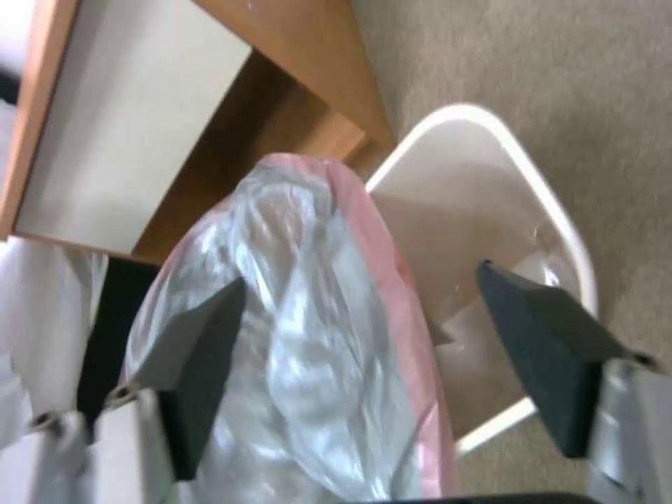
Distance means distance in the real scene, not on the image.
Euclidean the point at (139, 228)–the point at (70, 255) = 14.5 centimeters
distance camera to the point at (139, 228) = 52.9 centimeters
the point at (214, 153) camera distance = 80.8 centimeters
camera-to-point at (374, 111) distance = 55.7 centimeters
farthest of the point at (177, 47) and the point at (138, 239) = the point at (138, 239)
estimated depth of the point at (70, 255) = 56.4 centimeters
camera depth of the point at (421, 74) = 56.0 centimeters
